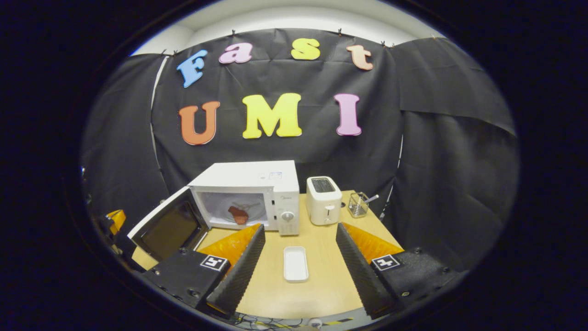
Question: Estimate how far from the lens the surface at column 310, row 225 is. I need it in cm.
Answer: approximately 60.7 cm

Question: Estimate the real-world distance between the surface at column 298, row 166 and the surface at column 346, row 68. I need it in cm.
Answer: approximately 84.1 cm

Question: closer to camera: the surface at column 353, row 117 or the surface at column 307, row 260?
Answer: the surface at column 307, row 260

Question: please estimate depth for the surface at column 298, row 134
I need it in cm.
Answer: approximately 87.9 cm

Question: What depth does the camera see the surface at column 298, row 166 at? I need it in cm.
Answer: approximately 92.9 cm

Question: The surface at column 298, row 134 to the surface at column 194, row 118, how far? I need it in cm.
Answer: approximately 70.3 cm

